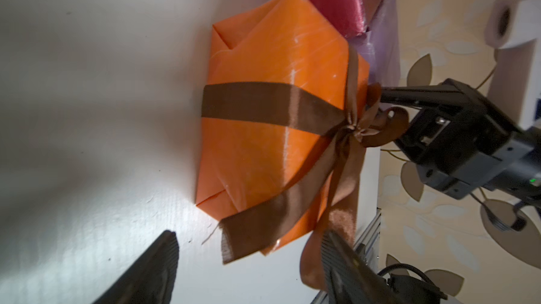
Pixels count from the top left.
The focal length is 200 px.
Input: Is the gripper's aim off the brown ribbon near (280, 104) by no more than 3 centimetres? Write 1 for yes and 0 for no.
Output: 0
Input: Alignment to the orange gift box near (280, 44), two components please: lateral and vertical. Report lengths in centimeters.
Output: 1.6 centimetres to the right and 7.6 centimetres up
Input: Determine if the end effector, advanced 2 centimetres along its pointing direction, would still be short of the brown ribbon near (280, 104). Write 1 for yes and 0 for no.
Output: 1
Input: How far is the orange gift box in front of your fingers, counting only the gripper's forward direction in centimeters?
Output: about 5.2 centimetres
